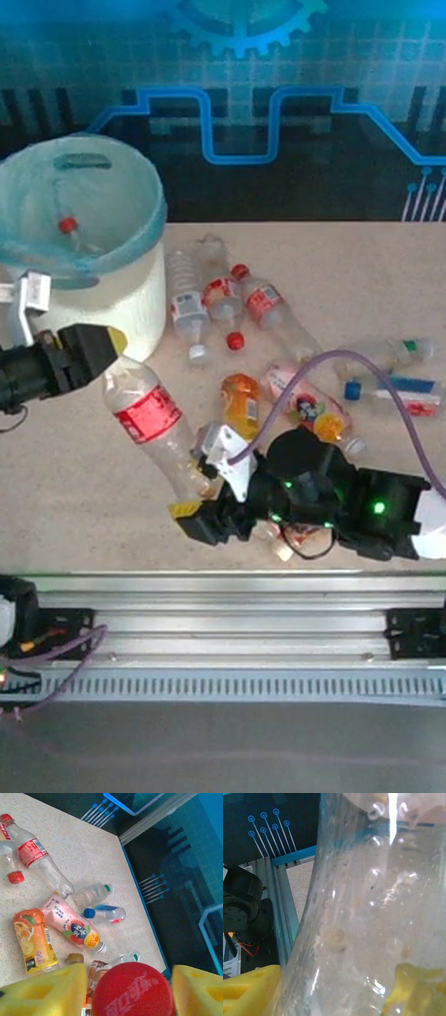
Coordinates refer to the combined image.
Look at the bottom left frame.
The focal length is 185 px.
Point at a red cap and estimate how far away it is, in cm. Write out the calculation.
Location: (133, 991)
Endpoints: (94, 990), (172, 990)
Size in pixels = 172 - 94 = 78 px
Real size ≈ 3.3 cm
Distance from the camera = focal length * real size / size in pixels = 185 * 3.3 / 78 = 7.8 cm
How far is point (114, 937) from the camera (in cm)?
64.3
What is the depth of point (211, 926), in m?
0.77
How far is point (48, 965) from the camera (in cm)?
35.8
